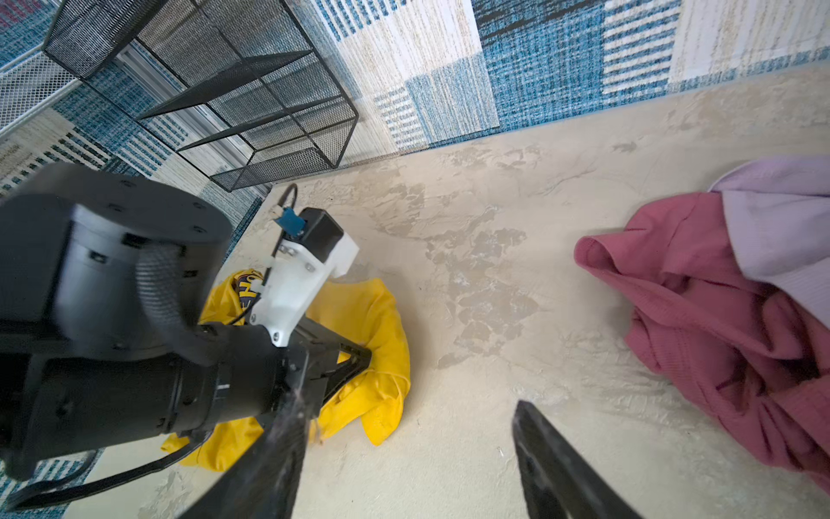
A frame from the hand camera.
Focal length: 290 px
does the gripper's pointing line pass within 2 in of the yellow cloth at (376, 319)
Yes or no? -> no
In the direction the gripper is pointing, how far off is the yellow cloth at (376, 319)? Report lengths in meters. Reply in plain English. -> The forward distance from the fingertips along the approach axis to the yellow cloth at (376, 319) is 0.18 m.
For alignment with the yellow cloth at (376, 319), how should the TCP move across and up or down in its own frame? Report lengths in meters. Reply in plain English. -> The in-plane displacement from the gripper axis to the yellow cloth at (376, 319) amounts to 0.03 m left and 0.11 m down.
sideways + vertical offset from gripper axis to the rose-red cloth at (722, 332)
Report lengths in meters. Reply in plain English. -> In the end effector's frame, pointing the fingers straight at the rose-red cloth at (722, 332) calls for a shift of 0.19 m right and 0.03 m down.
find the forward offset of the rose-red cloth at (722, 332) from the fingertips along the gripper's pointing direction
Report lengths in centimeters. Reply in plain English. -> Along the gripper's pointing direction, the rose-red cloth at (722, 332) lies ahead of the fingertips by 7 cm.
